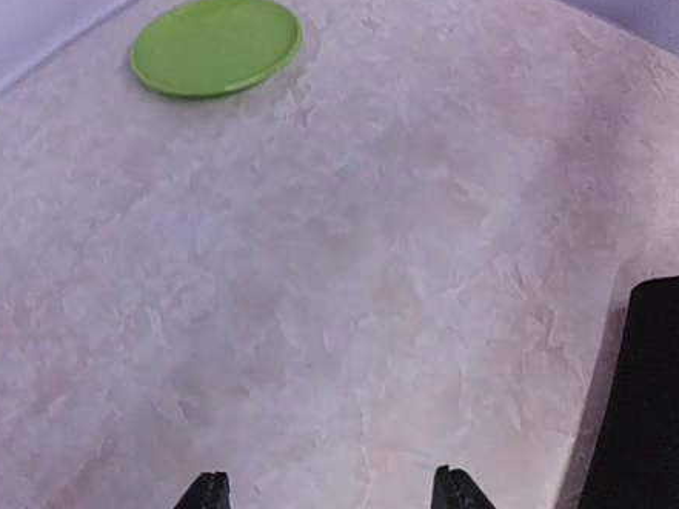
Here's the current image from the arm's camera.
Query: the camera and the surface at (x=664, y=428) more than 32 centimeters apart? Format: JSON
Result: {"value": false}
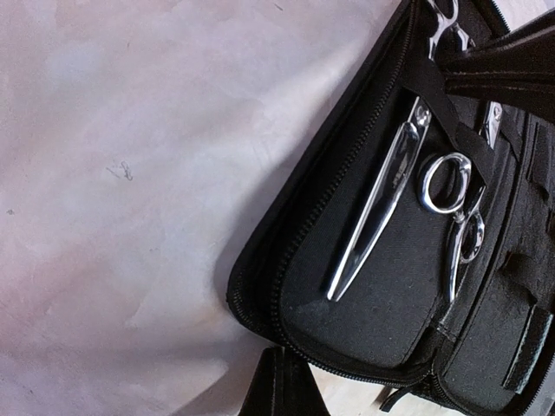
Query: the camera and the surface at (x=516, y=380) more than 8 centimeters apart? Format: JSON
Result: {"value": true}
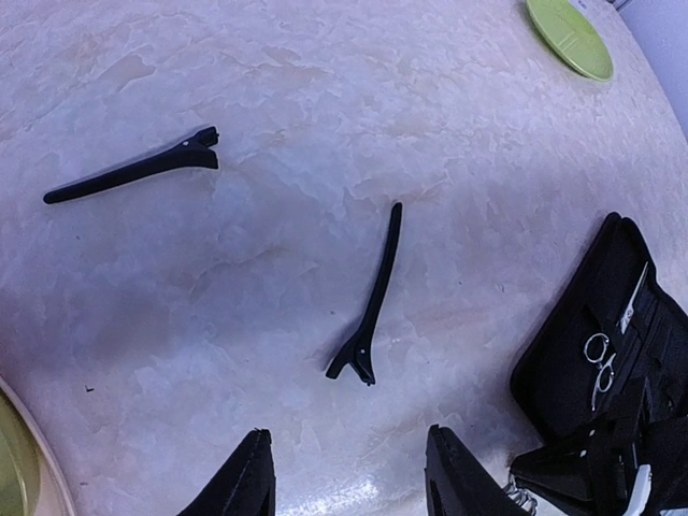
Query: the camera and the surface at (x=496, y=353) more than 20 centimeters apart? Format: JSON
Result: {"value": true}
